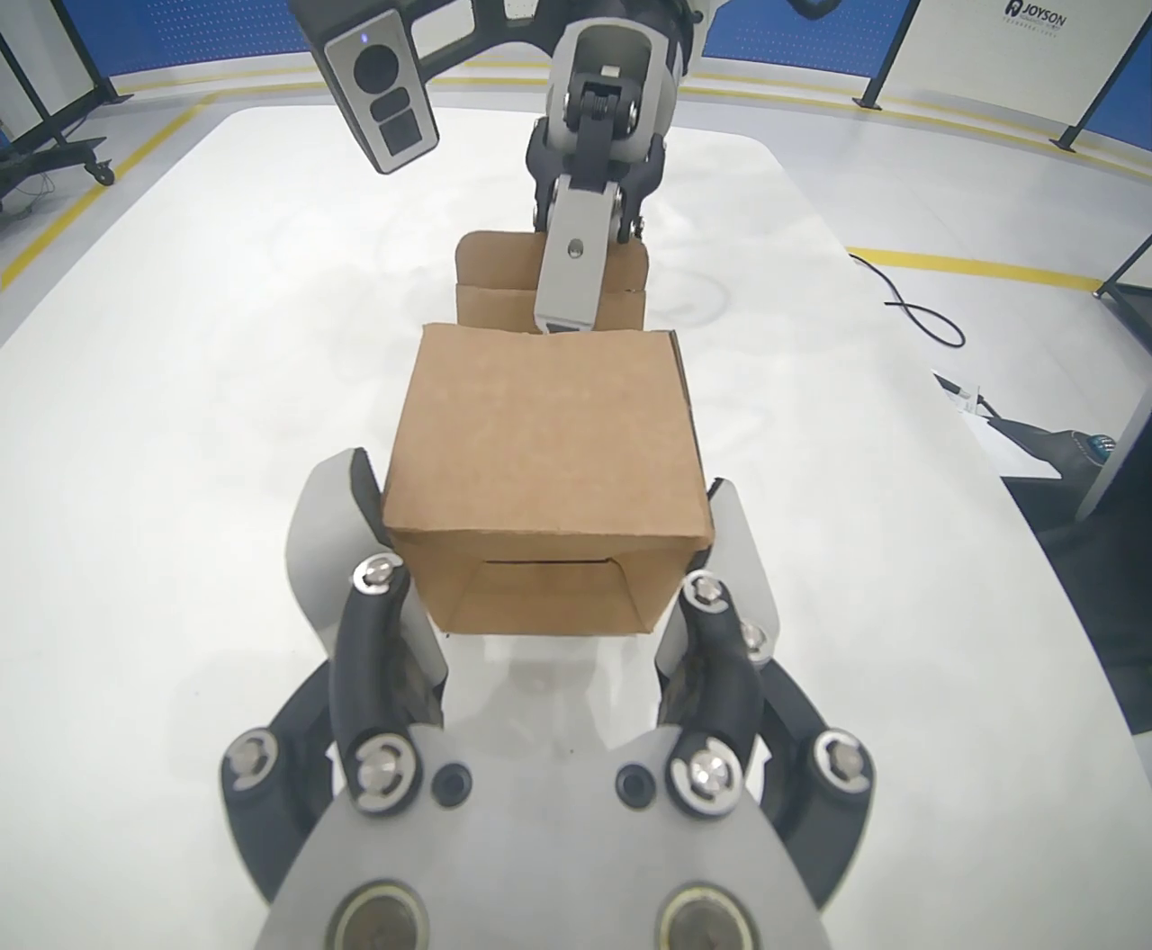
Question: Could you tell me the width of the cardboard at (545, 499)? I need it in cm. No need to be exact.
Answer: 8 centimeters.

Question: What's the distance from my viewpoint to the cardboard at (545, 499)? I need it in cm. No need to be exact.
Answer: 10 centimeters.

